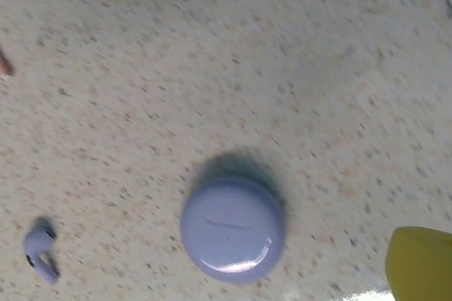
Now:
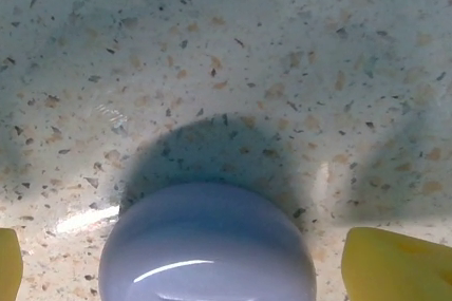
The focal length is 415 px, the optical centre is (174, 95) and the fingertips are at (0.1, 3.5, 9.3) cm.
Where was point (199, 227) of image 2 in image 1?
[226, 183]
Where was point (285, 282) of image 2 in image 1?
[265, 216]
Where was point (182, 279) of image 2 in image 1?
[217, 208]
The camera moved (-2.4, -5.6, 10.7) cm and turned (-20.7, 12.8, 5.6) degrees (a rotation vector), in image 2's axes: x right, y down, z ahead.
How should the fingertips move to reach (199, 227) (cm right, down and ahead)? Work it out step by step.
In image 1: (226, 183)
Lens distortion: small
Without the rotation = (226, 183) rotated by (20.7, -12.8, -5.6) degrees = (133, 30)
Disparity in y = 30 - 227 = -197 px
Pixels from centre = 30 - 95 = -65 px
Depth = (focal length * move down - pixels from centre * move ahead) / disparity = (415 * (-5.6) - (-65) * 10.7) / (-197) = (-2324 - (-695.5)) / (-197) = -1628.5 / (-197) = 8.3 cm
Right of the camera = (x - centre x) * depth / focal length = (199 - 174) * 8.3 / 415 = 0.5 cm
Down from the camera = (y - centre y) * depth / focal length = (227 - 95) * 8.3 / 415 = 2.6 cm
Offset = (right, down, depth) - fingertips = (0.5, 2.6, 8.3) - (0.1, 3.5, 9.3) = (0.4, -0.9, -1.0) cm
Between the fingers? maybe
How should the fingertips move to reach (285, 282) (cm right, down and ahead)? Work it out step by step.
In image 1: (265, 216)
Lens distortion: small
Without the rotation = (265, 216) rotated by (20.7, -12.8, -5.6) degrees = (172, 57)
Disparity in y = 57 - 282 = -225 px
Pixels from centre = 57 - 95 = -38 px
Depth = (focal length * move down - pixels from centre * move ahead) / disparity = (415 * (-5.6) - (-38) * 10.7) / (-225) = (-2324 - (-406.6)) / (-225) = -1917.4 / (-225) = 8.5 cm
Right of the camera = (x - centre x) * depth / focal length = (285 - 174) * 8.5 / 415 = 2.3 cm
Down from the camera = (y - centre y) * depth / focal length = (282 - 95) * 8.5 / 415 = 3.8 cm
Offset = (right, down, depth) - fingertips = (2.3, 3.8, 8.5) - (0.1, 3.5, 9.3) = (2.2, 0.3, -0.8) cm
Between the fingers? maybe
